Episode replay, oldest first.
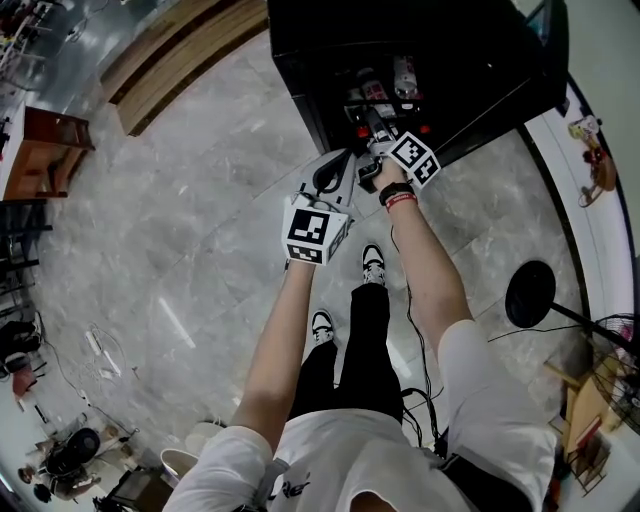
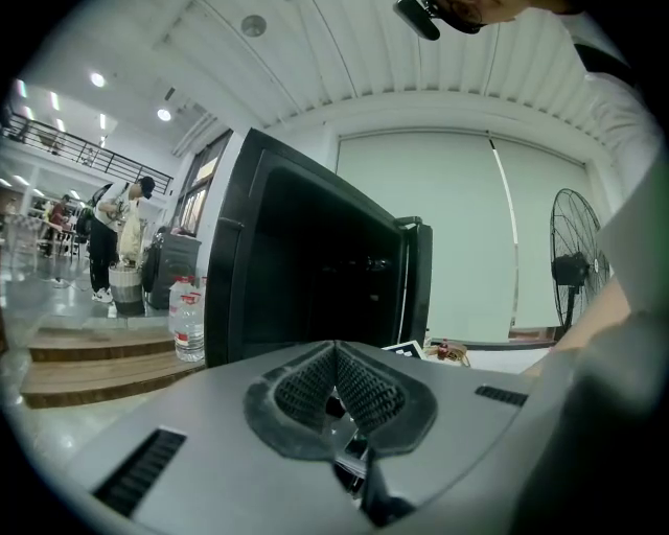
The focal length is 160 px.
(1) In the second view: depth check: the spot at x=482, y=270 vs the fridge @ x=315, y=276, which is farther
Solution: the spot at x=482, y=270
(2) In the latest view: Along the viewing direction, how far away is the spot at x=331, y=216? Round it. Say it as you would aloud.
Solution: twenty-nine centimetres
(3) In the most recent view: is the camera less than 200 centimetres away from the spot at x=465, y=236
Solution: yes
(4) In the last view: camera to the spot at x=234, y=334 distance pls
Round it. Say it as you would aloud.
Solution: thirteen centimetres
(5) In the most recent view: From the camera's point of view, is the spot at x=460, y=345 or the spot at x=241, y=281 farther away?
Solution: the spot at x=460, y=345
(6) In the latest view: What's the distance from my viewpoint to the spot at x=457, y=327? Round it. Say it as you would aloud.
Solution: one hundred eighteen centimetres
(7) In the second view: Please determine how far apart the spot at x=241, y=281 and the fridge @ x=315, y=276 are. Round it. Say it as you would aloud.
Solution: forty-one centimetres
